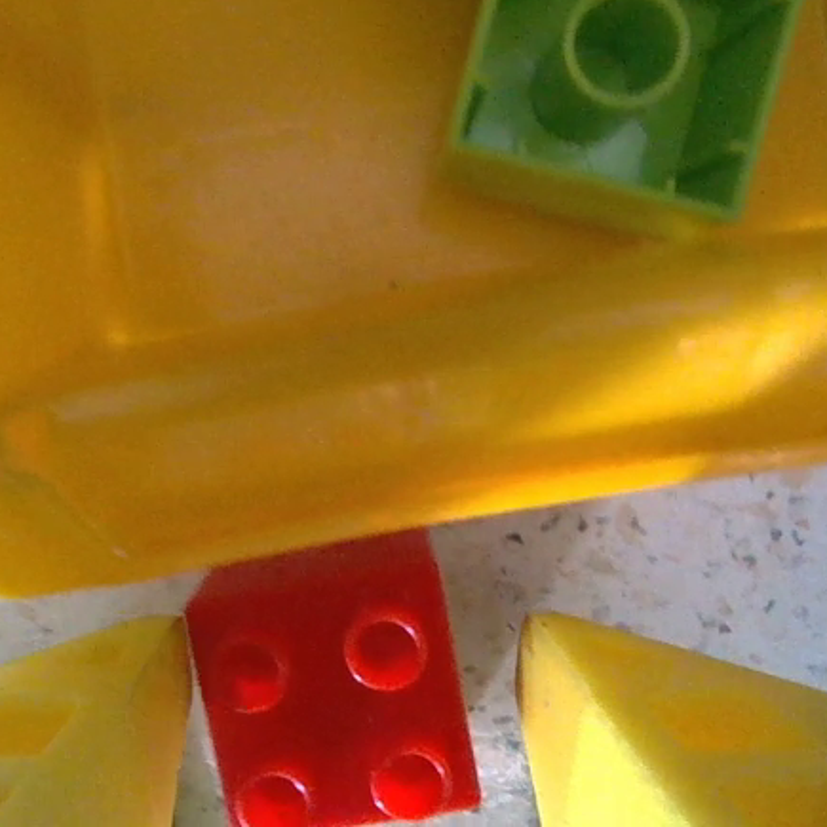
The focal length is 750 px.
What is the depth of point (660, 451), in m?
0.066
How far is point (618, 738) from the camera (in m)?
0.062
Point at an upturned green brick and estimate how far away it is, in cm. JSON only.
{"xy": [624, 67], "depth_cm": 9.3}
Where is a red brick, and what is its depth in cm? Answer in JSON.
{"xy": [339, 713], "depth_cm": 8.8}
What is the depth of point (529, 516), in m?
0.106
